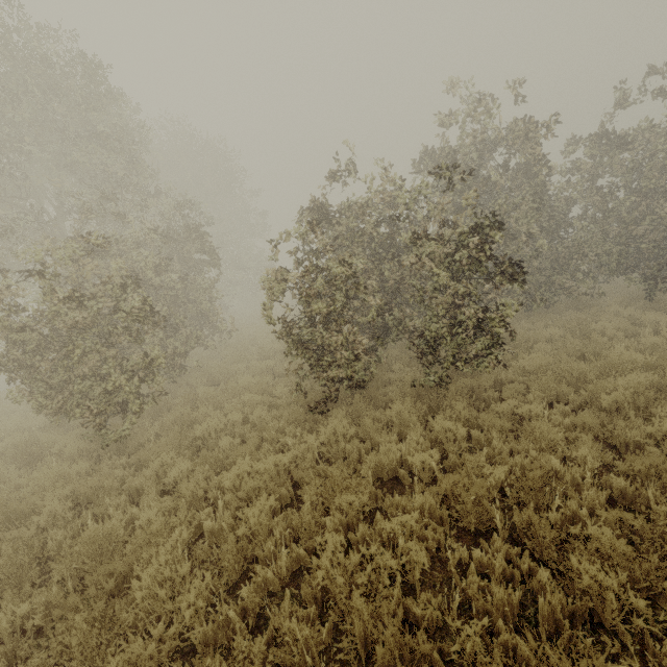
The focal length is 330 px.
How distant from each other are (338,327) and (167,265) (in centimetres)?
644

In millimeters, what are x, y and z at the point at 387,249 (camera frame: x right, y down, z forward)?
(1549, -2421, 9625)

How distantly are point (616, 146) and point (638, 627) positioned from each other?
12451 mm

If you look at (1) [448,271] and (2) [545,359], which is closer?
(1) [448,271]

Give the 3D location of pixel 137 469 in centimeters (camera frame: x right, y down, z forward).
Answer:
(-390, 270, 661)

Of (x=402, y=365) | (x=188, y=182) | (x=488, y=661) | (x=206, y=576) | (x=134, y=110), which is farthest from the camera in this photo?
(x=188, y=182)

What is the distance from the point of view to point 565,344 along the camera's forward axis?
893 cm

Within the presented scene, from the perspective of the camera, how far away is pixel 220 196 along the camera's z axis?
26.2 metres

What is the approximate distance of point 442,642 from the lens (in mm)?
2969

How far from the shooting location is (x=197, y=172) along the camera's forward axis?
24.5 m

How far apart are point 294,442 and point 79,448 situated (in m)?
4.83

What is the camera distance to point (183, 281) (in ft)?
37.4

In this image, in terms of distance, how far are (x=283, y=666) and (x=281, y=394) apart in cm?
591

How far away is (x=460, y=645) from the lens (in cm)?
268

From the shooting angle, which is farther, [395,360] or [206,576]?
[395,360]

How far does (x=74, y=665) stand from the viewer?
287 centimetres

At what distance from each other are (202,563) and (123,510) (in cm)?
181

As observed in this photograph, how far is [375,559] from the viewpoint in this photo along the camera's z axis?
337cm

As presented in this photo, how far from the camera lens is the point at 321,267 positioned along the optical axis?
258 inches

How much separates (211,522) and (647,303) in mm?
13820

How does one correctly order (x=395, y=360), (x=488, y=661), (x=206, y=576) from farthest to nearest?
(x=395, y=360) > (x=206, y=576) > (x=488, y=661)

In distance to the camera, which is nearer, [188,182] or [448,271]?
[448,271]

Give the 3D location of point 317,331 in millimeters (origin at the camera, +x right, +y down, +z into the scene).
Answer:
(-332, -32, 6855)
